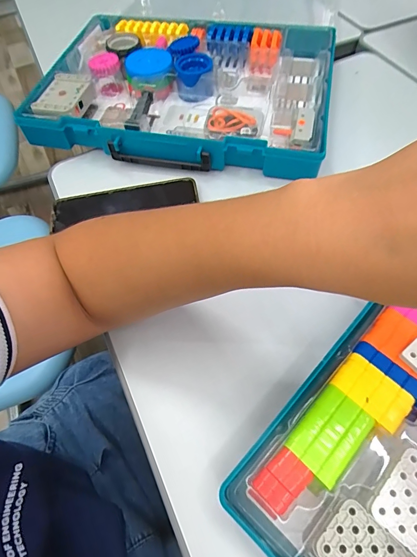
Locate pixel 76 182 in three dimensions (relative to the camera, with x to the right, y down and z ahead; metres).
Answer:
(-0.170, -0.124, 0.446)

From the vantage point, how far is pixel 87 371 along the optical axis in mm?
478

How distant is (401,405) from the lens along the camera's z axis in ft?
0.779

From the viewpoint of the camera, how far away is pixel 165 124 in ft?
1.449

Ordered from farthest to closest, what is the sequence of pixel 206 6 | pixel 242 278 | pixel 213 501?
pixel 206 6
pixel 213 501
pixel 242 278

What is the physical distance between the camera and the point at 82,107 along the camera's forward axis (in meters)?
0.434

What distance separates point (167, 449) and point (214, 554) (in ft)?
0.241

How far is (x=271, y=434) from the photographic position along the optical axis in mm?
236

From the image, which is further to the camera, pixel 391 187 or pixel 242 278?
pixel 242 278

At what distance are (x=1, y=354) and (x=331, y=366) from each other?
0.220 meters

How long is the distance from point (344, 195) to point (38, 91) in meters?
0.429

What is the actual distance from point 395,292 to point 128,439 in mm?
370

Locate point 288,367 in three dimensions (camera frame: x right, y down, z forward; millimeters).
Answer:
(68, 76, 295)

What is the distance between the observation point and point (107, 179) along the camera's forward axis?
43.7 cm

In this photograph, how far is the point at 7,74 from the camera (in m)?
1.611

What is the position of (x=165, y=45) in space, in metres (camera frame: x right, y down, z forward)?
(-0.057, -0.309, 0.462)

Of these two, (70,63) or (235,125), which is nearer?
(235,125)

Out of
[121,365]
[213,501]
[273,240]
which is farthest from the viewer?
[121,365]

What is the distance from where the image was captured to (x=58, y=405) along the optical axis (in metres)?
0.453

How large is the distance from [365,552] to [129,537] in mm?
251

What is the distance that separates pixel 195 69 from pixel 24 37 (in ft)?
5.303

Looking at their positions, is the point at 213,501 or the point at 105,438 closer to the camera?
the point at 213,501

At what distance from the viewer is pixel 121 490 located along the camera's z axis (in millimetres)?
385
